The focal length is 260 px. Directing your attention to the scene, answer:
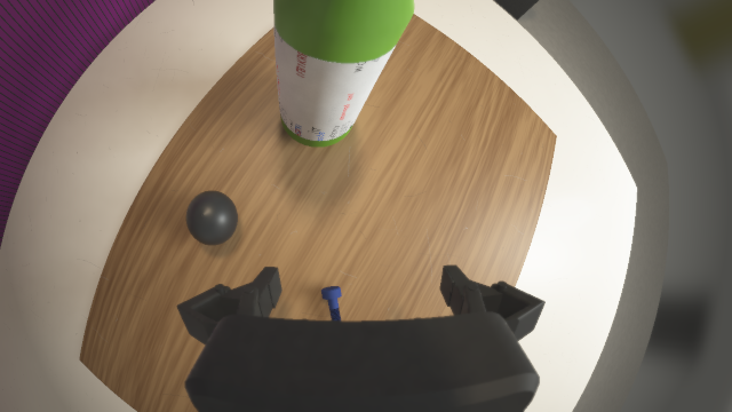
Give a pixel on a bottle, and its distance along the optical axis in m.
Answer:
[332,61], 0.104 m

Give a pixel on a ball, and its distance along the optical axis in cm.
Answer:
(212, 218), 15.2 cm

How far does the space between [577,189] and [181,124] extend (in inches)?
19.62

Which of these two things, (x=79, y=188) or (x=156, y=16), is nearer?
(x=79, y=188)

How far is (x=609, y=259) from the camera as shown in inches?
12.70

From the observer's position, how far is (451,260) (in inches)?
9.21

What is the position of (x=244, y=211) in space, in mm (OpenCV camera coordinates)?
(-96, 4, 194)

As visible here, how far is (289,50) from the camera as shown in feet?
0.343

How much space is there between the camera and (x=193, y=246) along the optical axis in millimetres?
180

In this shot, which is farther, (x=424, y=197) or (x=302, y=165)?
(x=424, y=197)

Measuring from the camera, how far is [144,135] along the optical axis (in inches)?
6.99

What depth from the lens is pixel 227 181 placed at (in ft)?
0.634

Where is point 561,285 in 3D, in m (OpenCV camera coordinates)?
(0.262, 0.107, 0.277)

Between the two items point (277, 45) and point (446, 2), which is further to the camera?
point (446, 2)

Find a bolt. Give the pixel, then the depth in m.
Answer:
[332, 299], 0.192 m

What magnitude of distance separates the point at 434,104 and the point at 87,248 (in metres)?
0.378

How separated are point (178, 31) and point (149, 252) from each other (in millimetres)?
233

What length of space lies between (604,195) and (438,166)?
1.207 ft

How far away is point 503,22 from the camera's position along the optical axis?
0.321 m

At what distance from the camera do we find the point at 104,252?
154 mm
